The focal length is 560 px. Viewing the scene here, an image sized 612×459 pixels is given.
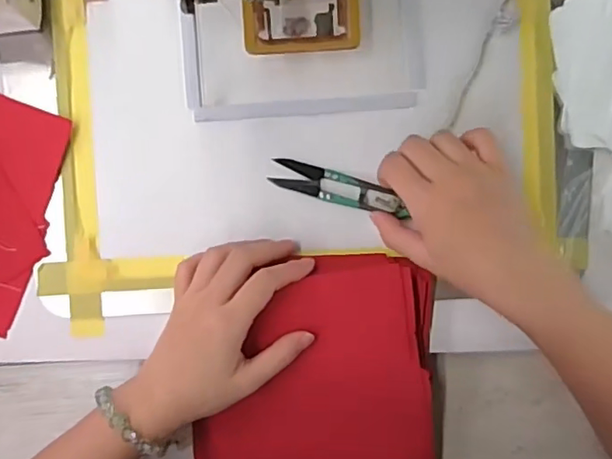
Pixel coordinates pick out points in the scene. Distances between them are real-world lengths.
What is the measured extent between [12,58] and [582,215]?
0.44m

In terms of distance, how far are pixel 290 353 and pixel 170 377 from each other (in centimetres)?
8.0

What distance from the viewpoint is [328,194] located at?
0.41m

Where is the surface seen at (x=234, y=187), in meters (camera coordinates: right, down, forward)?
(-0.053, -0.030, 0.418)

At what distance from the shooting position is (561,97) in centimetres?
41.8

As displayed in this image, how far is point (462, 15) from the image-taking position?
0.43 meters

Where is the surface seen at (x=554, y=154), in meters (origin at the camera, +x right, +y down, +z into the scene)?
(0.182, -0.054, 0.416)

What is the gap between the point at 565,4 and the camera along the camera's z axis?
42.0 cm

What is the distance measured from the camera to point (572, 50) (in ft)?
1.38

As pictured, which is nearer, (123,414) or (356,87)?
(123,414)

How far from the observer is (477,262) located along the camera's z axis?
0.35 metres

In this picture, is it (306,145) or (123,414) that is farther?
(306,145)

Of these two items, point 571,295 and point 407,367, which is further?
point 407,367

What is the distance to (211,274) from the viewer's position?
1.229 feet

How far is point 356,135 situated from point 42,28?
0.24m

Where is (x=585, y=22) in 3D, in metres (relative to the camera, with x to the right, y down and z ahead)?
(0.202, -0.147, 0.421)

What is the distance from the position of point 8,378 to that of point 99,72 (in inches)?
9.67

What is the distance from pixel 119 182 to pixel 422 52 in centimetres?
24.1

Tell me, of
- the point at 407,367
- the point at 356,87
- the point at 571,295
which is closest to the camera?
the point at 571,295

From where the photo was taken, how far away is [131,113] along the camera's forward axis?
41.9cm

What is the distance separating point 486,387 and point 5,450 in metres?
0.38

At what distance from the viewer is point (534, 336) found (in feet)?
1.14

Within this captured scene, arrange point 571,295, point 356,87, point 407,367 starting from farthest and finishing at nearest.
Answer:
point 356,87 > point 407,367 > point 571,295
